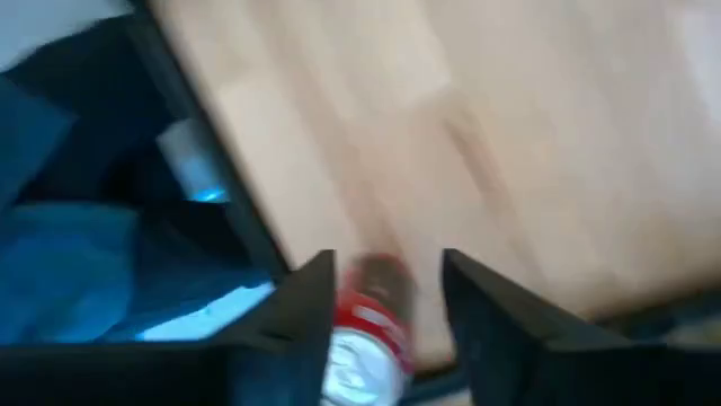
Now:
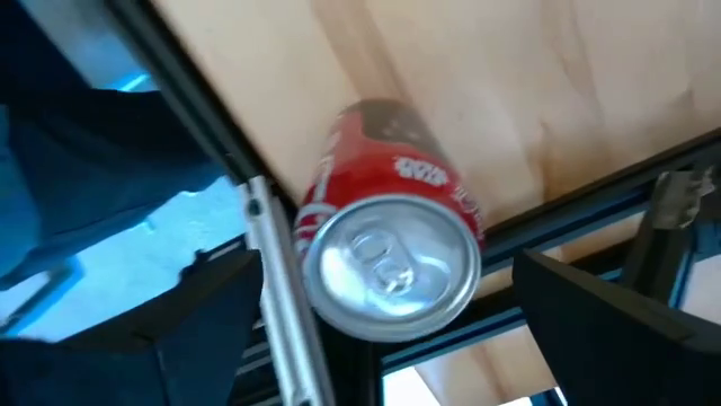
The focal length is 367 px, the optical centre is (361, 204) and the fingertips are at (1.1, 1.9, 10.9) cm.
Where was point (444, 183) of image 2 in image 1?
[390, 328]
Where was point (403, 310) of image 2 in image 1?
[363, 401]
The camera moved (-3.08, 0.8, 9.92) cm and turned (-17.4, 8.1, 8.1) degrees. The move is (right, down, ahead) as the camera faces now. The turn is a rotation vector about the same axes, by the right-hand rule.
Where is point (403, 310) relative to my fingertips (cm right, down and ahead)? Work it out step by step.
Match in image 1: (363, 401)
Lens distortion: small
With the camera's turn undone = (363, 401) rotated by (17.4, -8.1, -8.1) degrees = (331, 276)
Parallax in x = 331 - 403 = -72 px
Pixels from centre = 331 - 361 = -30 px
Depth = (focal length * move right - pixels from centre * move ahead) / parallax = (367 * (-3.08) - (-30) * 9.92) / (-72) = (-1130.36 - (-297.6)) / (-72) = -832.76 / (-72) = 11.6 cm
Right of the camera = (x - centre x) * depth / focal length = (403 - 361) * 11.6 / 367 = 1.3 cm
Down from the camera = (y - centre y) * depth / focal length = (310 - 204) * 11.6 / 367 = 3.4 cm
From the fingertips = (right, down, depth) - fingertips = (1.3, 3.4, 11.6) - (1.1, 1.9, 10.9) = (0.2, 1.5, 0.7) cm
Between the fingers? maybe
